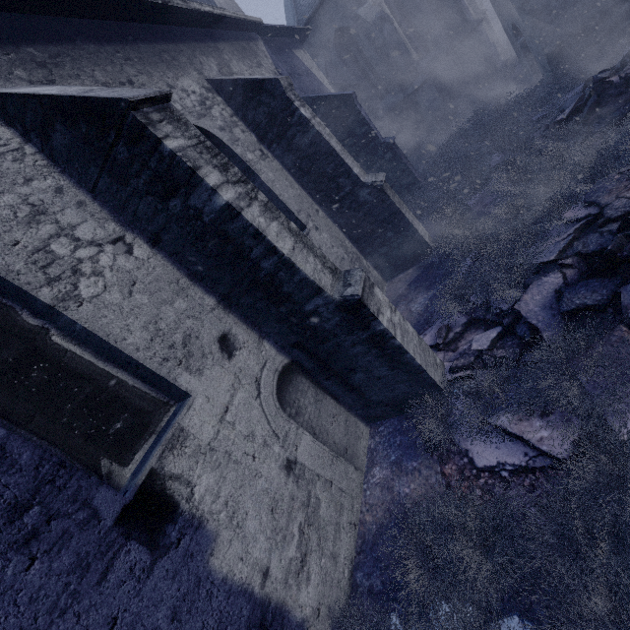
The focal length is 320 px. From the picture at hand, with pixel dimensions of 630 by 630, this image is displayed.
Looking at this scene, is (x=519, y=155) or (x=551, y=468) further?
(x=519, y=155)

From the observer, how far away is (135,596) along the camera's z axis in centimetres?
237

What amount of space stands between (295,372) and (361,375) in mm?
953

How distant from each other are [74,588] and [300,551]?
2.09m

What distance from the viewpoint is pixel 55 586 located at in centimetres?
212

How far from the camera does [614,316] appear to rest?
3311mm

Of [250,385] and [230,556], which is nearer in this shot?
[230,556]

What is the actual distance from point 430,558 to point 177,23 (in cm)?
980

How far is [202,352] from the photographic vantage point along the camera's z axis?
3645mm

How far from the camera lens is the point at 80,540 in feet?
7.52

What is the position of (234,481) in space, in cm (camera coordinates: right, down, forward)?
(-83, 173, 327)

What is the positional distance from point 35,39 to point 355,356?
5660 millimetres

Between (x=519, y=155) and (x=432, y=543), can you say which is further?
(x=519, y=155)

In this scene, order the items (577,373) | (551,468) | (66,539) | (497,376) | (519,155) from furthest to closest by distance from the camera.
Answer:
(519,155)
(497,376)
(577,373)
(551,468)
(66,539)

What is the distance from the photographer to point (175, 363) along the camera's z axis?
3.37 metres

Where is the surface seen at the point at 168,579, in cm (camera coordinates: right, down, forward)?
(-118, 214, 255)

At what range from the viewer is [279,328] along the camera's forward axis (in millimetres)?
4312

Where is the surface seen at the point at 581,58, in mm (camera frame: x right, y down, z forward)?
(7192, -6926, 8508)

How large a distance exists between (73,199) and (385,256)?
6359 millimetres

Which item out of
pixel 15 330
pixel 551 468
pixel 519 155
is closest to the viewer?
pixel 15 330

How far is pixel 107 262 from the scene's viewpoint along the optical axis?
3322mm

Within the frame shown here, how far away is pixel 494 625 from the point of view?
8.35ft

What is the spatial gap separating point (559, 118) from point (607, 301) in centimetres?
555
